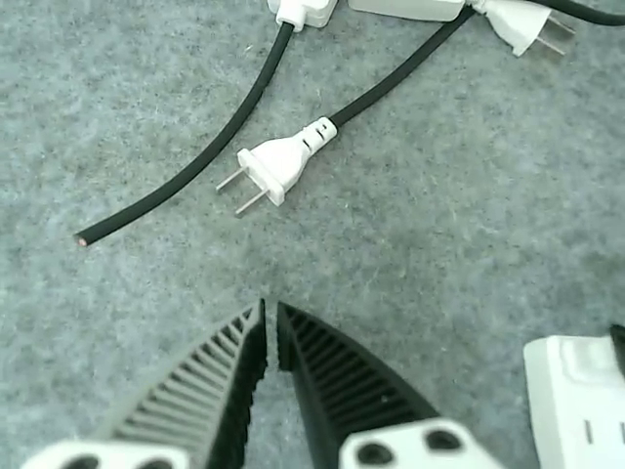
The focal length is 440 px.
- So how far is the plug seen at <272, 168> from the spot at <32, 32>? (in millimetres) Just the number.
= 122
- Find the depth of the spot at <166, 31>. (in millimetres) Just the number.
= 191
- The plug seen at <272, 168> is how far from the camera? (in millimetres) Just the number.
= 165
- Estimate the camera's range to the spot at <351, 410>. (in millimetres) Just the number.
= 86
- Distance of the spot at <126, 191> relative to the spot at <517, 163>? (in millimetres) Just the number.
= 160
- Give me the depth of the spot at <517, 163>. (in millimetres) Just the number.
= 187
